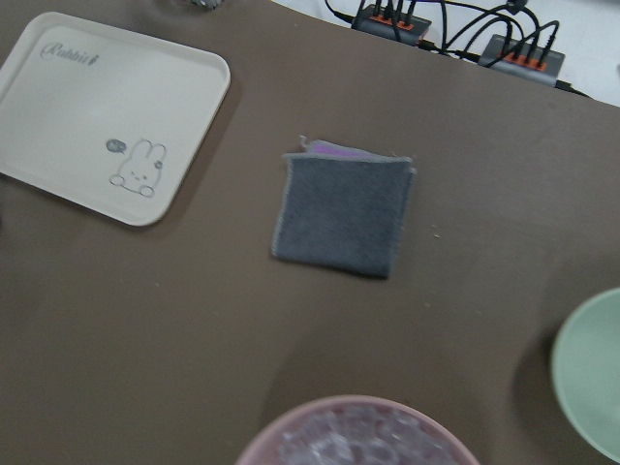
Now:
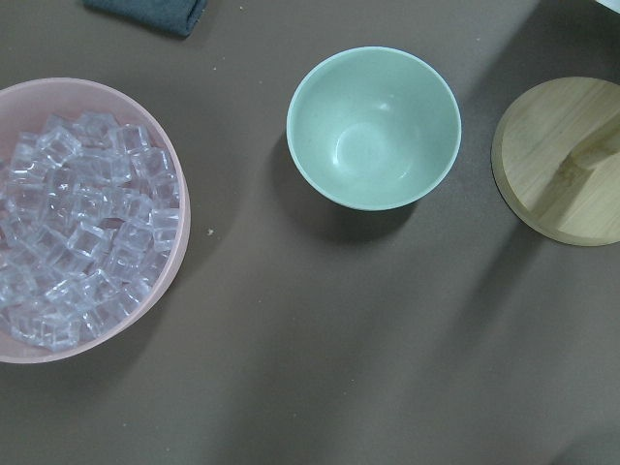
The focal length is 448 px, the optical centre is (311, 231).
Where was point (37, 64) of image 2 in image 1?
[248, 326]
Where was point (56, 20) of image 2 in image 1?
[255, 277]
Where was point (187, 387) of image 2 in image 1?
out of view
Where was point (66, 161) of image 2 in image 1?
[343, 464]
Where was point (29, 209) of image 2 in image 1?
out of view
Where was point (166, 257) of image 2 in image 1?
out of view
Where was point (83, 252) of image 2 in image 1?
out of view
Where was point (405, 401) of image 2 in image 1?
out of view
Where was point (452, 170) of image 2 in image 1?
out of view
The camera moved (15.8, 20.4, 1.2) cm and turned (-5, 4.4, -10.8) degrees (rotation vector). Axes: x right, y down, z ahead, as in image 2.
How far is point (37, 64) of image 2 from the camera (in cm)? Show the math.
In image 1: (248, 326)
Lens distortion: small
With the camera's turn undone = (248, 326) rotated by (5, -4.4, 10.8) degrees = (201, 270)
Shift in y = 270 − 64 = 206 px
Pixels from centre = 270 − 231 = 39 px
Depth = (focal length × move down − pixels from centre × move ahead) ÷ shift = (448 × 20.4 − 39 × 1.2) ÷ 206 = (9139.2 − 46.8) ÷ 206 = 9092.4 ÷ 206 = 44.1 cm
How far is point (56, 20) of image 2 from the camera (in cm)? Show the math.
In image 1: (255, 277)
Lens distortion: small
With the camera's turn undone = (255, 277) rotated by (5, -4.4, 10.8) degrees = (216, 224)
Shift in y = 224 − 20 = 204 px
Pixels from centre = 224 − 231 = -7 px
Depth = (focal length × move down − pixels from centre × move ahead) ÷ shift = (448 × 20.4 − (-7) × 1.2) ÷ 204 = (9139.2 − (-8.4)) ÷ 204 = 9147.6 ÷ 204 = 44.8 cm
